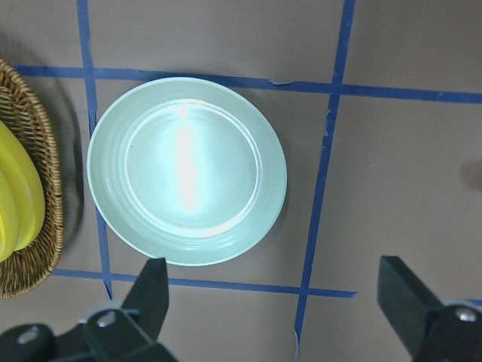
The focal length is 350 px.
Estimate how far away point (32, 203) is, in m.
0.346
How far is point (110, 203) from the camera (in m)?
0.366
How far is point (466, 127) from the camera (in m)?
0.345
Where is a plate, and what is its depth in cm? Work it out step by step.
Position in the image: (186, 165)
Edges: (87, 171), (285, 171)
Apparent size = 285 - 87 = 198 px
Real size ~ 19.5 cm
Depth = focal length * real size / apparent size = 350 * 19.5 / 198 = 34.5 cm
